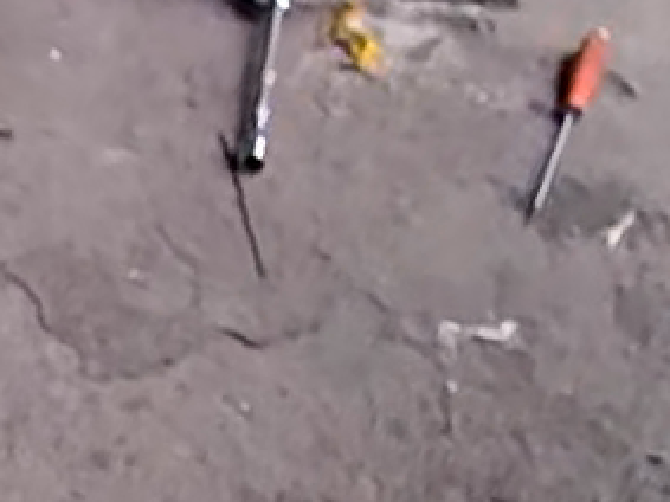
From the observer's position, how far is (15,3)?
1.716m

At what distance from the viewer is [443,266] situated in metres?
1.446

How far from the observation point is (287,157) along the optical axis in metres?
1.575

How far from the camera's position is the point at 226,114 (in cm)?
157.8

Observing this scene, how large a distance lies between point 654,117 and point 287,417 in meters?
0.581

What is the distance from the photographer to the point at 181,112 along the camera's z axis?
1591 mm

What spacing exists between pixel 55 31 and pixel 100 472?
24.70 inches

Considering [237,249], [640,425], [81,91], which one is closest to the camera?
[640,425]

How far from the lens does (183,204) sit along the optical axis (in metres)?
1.507

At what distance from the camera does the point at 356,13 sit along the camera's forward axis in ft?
5.619

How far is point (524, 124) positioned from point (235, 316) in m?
0.407

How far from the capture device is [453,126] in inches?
62.31

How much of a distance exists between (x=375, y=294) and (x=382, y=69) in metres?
0.346

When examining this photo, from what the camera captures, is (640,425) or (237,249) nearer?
(640,425)

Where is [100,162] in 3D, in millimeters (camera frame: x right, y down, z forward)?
(-246, -93, 1550)

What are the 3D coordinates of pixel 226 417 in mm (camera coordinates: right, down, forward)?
(-98, 150, 1326)

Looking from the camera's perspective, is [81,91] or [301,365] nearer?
[301,365]

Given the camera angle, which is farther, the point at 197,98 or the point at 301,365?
the point at 197,98

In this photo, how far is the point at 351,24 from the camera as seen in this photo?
5.592ft

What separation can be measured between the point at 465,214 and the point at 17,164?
18.01 inches

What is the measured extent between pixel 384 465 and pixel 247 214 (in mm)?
339

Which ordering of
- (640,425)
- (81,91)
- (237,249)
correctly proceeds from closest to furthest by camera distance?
(640,425) < (237,249) < (81,91)

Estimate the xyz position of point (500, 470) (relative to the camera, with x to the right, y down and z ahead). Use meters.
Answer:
(0.147, 0.196, 1.333)
